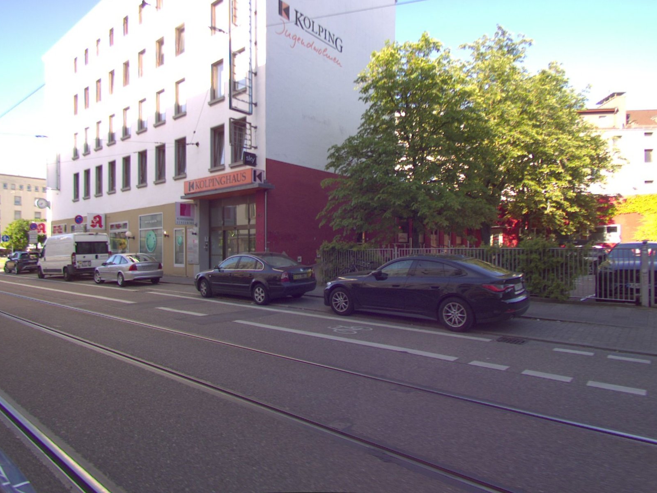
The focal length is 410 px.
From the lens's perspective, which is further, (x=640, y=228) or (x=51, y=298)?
(x=640, y=228)

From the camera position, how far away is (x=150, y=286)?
18228 mm

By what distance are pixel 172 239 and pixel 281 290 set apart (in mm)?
12995

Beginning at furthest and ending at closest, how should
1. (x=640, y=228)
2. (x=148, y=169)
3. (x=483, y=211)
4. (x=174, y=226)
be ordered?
(x=640, y=228), (x=148, y=169), (x=174, y=226), (x=483, y=211)

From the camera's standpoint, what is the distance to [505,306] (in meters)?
7.62

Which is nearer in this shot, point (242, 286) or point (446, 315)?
point (446, 315)

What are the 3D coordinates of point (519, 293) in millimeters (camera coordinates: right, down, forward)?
(3590, 871, 7882)

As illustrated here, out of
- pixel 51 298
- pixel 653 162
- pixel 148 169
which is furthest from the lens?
pixel 653 162

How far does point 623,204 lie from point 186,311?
32.3 m

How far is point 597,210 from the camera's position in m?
31.3

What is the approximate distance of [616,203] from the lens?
30.7 meters

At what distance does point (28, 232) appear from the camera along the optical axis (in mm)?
38393

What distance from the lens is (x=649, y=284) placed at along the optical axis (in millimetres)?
9480

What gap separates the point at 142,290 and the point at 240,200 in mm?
5760

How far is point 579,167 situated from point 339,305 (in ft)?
69.4

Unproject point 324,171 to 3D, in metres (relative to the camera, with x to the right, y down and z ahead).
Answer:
(-0.20, -3.15, 17.56)

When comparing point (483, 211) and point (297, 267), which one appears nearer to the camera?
point (297, 267)

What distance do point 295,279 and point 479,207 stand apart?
9670 millimetres

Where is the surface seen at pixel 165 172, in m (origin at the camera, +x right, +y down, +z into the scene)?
(-9.59, -4.21, 23.67)

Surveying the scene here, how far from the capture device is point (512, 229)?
35.1 metres

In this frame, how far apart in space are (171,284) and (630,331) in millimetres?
16487

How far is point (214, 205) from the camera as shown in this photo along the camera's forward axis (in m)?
20.3

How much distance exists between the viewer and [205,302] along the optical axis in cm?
1251
